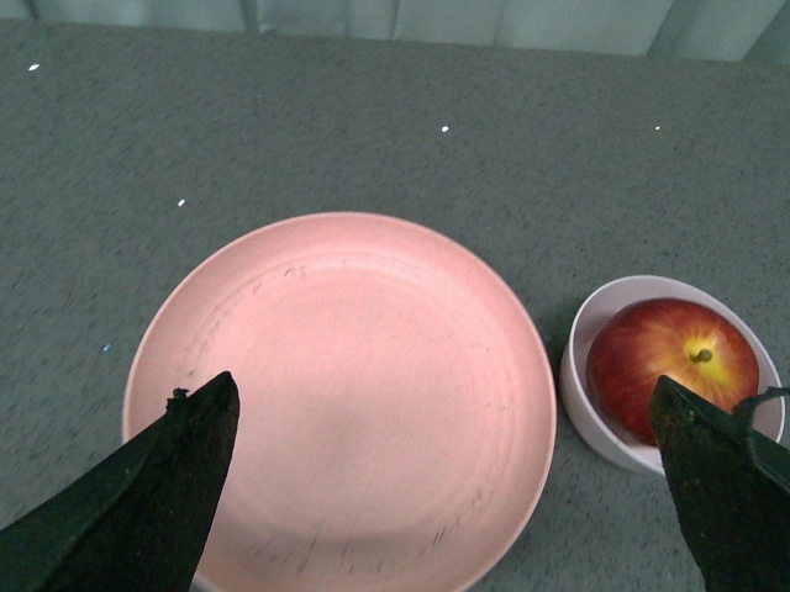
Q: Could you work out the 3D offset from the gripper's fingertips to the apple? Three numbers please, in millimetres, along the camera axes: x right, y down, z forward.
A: (123, 8, 132)
